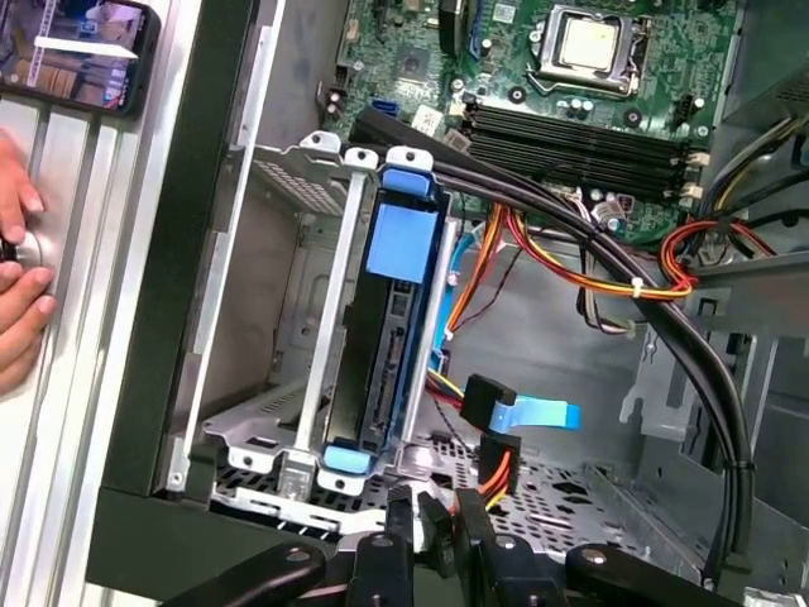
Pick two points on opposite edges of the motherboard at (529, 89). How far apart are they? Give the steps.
Actual size ≈ 24.3 cm
Edge pixels: (340, 49), (711, 129)
Size in the image = √((711 - 340)² + (129 - 49)²) = 380 px
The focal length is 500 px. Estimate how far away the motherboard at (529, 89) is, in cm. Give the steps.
Depth = focal length × actual size / size in the image = 500 × 24.3 / 380 = 32.0 cm
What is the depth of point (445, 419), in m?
0.337
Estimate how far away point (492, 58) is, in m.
0.323
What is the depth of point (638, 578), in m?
0.098
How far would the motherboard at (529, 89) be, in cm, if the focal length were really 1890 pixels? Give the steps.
Depth = focal length × actual size / size in the image = 1890 × 24.3 / 380 = 120.9 cm
